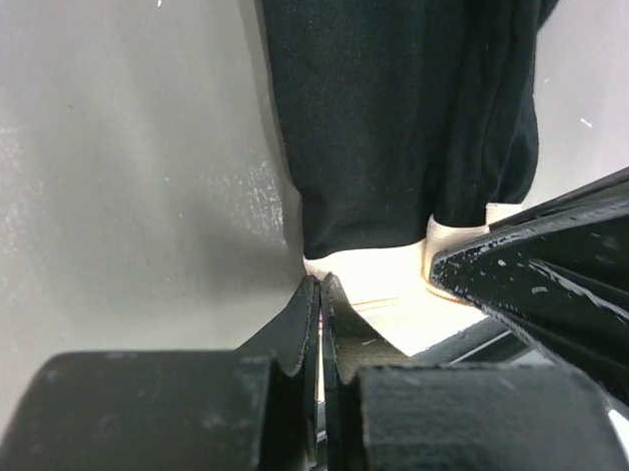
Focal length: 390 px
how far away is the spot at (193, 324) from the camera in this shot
13.6 centimetres
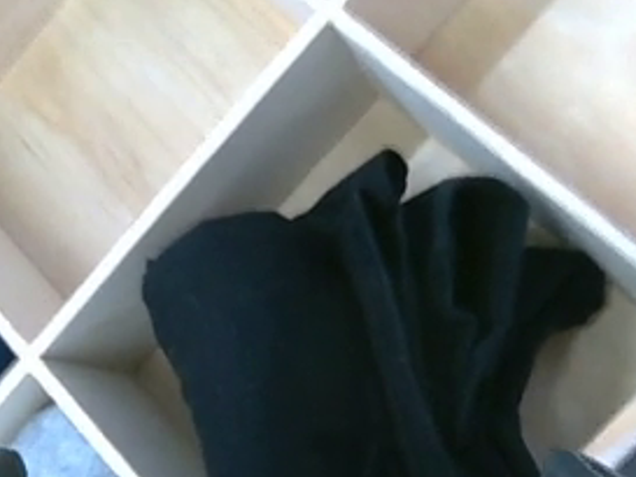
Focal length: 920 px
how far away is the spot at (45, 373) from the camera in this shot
21.8 centimetres
